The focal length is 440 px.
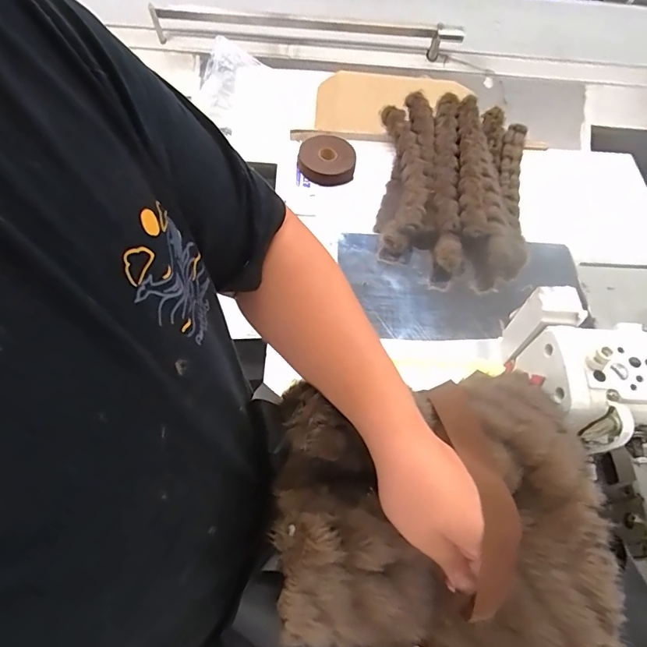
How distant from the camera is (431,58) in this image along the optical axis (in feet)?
4.202

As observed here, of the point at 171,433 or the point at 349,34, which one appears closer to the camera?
the point at 171,433

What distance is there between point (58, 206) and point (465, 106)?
0.975 metres

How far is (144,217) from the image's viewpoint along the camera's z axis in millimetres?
255

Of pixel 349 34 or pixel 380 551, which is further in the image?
pixel 349 34

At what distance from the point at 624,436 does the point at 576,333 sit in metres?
0.114

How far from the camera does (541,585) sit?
34.3 centimetres

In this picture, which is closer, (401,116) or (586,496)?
(586,496)

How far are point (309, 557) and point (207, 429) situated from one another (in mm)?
123

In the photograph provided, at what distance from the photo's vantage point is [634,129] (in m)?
1.279

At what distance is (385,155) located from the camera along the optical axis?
3.253 ft

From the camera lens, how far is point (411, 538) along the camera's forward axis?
0.333m

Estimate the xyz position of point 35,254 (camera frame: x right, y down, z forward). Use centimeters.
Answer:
(-13.3, -3.2, 20.2)

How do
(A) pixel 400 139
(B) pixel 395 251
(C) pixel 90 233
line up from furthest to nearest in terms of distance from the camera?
(A) pixel 400 139
(B) pixel 395 251
(C) pixel 90 233

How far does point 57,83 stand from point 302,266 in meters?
0.229

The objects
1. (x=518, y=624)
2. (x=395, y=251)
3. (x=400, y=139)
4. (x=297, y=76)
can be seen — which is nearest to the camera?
(x=518, y=624)

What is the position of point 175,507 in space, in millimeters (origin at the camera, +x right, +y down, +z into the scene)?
(-102, 127, 302)

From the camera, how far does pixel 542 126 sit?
1.303 metres

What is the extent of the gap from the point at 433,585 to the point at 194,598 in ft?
0.618

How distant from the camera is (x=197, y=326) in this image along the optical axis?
304mm

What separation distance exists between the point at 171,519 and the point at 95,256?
18.4cm

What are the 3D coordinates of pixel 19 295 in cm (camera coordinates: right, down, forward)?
(-13.6, -1.3, 19.7)

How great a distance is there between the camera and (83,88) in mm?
229
